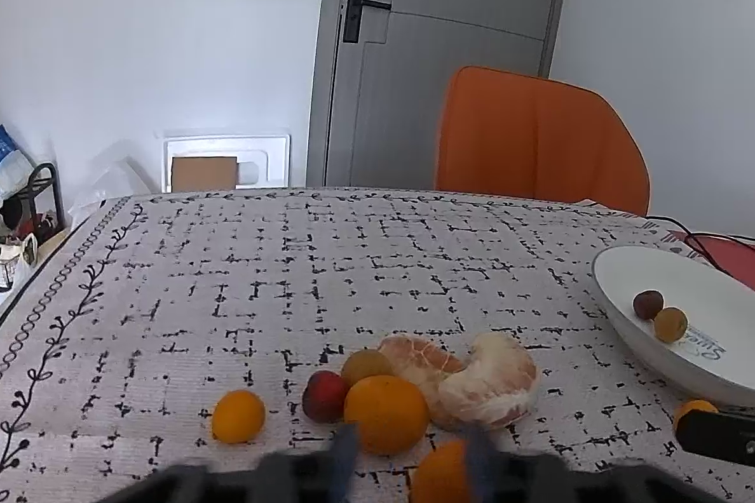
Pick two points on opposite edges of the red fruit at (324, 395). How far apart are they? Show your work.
Physical size ≈ 2.5 cm
Edge pixels: (318, 422), (331, 371)
Size in the image = √((331 - 318)² + (422 - 371)²) = 53 px
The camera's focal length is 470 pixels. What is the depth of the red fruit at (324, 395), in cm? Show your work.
Depth = focal length · physical size / size in the image = 470 · 2.5 / 53 = 22.2 cm
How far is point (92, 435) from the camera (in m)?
0.18
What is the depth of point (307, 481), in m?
0.09
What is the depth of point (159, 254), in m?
0.34
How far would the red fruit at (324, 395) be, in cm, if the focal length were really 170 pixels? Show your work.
Depth = focal length · physical size / size in the image = 170 · 2.5 / 53 = 8.0 cm
